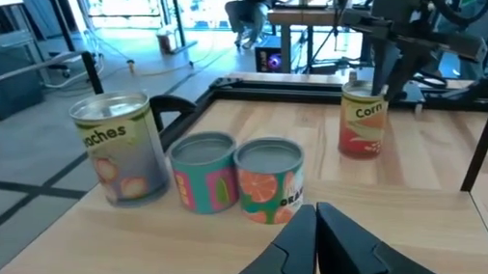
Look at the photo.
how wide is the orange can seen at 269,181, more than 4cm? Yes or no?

Yes

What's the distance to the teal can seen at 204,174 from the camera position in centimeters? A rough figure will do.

28cm

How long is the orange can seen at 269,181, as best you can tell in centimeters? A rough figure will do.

8cm

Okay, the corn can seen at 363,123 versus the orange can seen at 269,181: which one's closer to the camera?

The orange can

